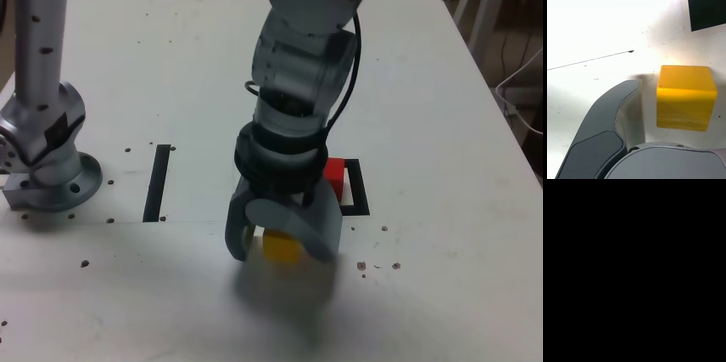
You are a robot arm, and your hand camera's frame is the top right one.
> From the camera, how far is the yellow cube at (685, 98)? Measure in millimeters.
110 mm
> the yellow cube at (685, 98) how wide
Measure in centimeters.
4.1 cm
